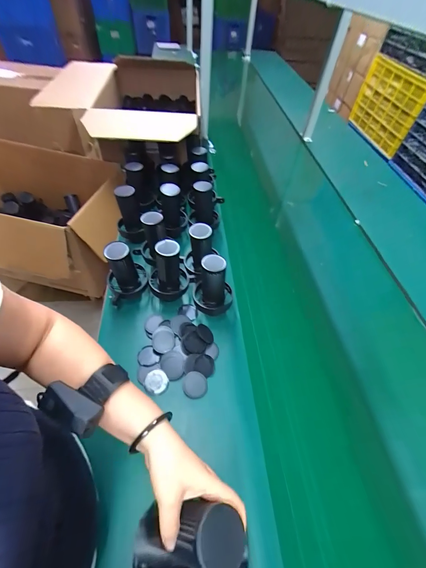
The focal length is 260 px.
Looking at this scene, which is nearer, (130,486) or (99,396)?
(99,396)

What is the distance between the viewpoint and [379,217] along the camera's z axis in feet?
4.039

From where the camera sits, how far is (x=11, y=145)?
104.6 centimetres

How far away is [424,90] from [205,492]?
7.684ft

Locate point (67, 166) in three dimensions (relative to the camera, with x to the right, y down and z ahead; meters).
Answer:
(-0.604, -0.487, 1.064)

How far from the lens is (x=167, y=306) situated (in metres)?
0.689

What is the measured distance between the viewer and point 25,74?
161.2 cm

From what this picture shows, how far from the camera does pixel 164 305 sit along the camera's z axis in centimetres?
69.0

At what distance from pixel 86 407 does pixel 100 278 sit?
31.40 inches

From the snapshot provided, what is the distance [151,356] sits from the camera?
0.589 meters

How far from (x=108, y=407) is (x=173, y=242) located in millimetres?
375

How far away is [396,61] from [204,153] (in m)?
2.067

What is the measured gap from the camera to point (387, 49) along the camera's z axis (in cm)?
185.8

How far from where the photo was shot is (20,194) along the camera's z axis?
112.6 cm

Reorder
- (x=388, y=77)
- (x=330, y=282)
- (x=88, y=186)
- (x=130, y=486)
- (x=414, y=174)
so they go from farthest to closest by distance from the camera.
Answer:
(x=388, y=77), (x=414, y=174), (x=330, y=282), (x=88, y=186), (x=130, y=486)

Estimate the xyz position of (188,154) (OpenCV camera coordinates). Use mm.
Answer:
(-96, -508, 1012)

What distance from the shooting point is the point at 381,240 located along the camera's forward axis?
1.217 meters

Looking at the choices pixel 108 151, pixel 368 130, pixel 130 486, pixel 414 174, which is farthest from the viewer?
pixel 368 130

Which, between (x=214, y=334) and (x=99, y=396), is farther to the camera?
(x=214, y=334)

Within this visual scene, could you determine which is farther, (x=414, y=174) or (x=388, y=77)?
(x=388, y=77)

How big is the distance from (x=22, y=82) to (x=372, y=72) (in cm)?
255.1

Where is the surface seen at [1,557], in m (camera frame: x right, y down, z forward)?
(-0.131, 0.169, 0.158)

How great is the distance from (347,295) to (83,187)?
1.415 metres
